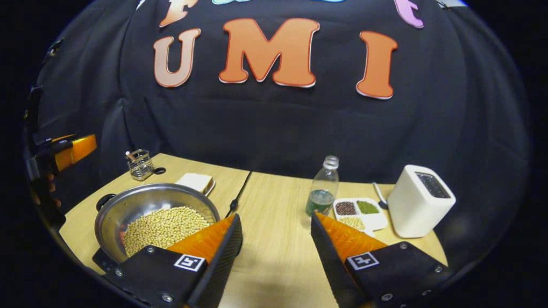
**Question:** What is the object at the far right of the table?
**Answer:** It is a white, boxy appliance with a dark panel on top.

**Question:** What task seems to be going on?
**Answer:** A two-gripper robot seems to be getting ready to handle food items on a table.

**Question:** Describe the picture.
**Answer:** Two black and orange grippers reach over a wooden table holding a metal bowl of pale beans, a bottle, a sectioned tray and a white appliance, with colorful letters on a dark curtain behind.

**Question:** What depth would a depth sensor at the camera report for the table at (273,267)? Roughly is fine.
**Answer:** 32 centimeters

